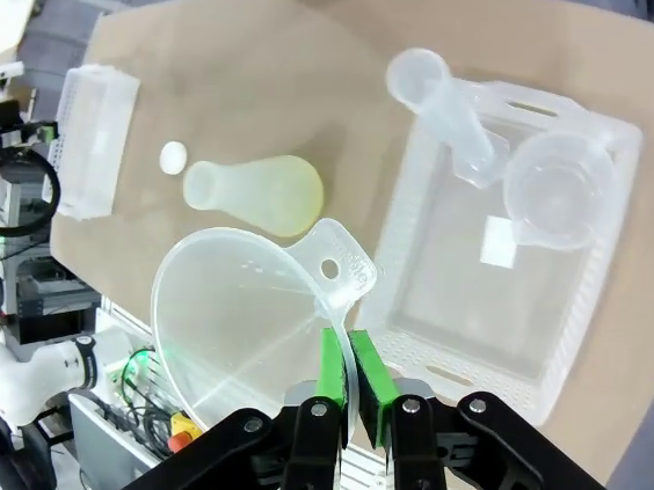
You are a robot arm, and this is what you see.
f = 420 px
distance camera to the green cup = Not found
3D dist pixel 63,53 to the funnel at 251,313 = 322.5 centimetres
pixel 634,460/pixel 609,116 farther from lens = Pixel 634,460
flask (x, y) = 253,188
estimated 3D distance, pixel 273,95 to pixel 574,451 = 59.6 centimetres
